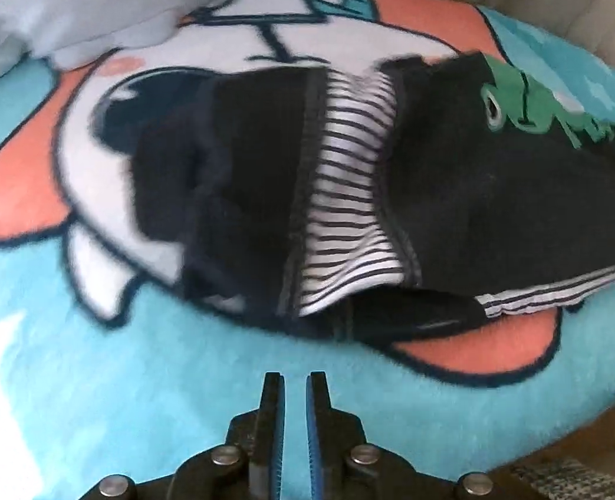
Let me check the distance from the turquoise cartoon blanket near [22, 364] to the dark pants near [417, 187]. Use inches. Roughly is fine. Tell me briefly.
I'd say 9 inches.
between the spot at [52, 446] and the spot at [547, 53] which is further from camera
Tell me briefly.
The spot at [547, 53], I'd say.
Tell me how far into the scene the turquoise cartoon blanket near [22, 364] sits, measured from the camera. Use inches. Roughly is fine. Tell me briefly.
Maybe 5 inches.
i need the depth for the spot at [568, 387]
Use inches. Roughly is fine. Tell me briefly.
7 inches, roughly.
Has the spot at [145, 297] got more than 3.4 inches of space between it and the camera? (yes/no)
yes
